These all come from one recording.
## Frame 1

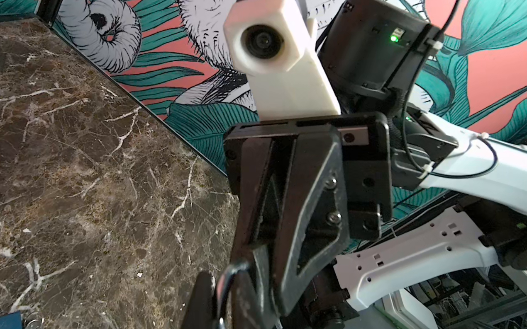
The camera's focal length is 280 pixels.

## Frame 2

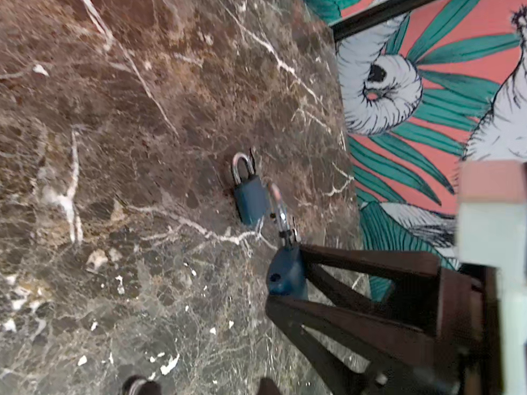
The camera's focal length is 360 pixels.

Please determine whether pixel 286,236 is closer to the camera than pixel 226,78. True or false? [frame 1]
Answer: True.
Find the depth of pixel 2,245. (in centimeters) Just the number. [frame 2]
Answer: 17.9
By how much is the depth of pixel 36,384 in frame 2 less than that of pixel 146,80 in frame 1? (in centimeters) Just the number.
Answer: 47.7
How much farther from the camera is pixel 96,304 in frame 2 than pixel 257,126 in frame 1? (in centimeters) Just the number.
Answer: 3.8
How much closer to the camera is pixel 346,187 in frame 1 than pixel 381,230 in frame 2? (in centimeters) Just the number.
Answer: 64.1
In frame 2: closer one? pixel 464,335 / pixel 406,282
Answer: pixel 464,335
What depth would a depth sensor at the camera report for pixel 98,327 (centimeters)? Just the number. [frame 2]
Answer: 22.5
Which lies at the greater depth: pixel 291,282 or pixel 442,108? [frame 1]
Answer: pixel 442,108
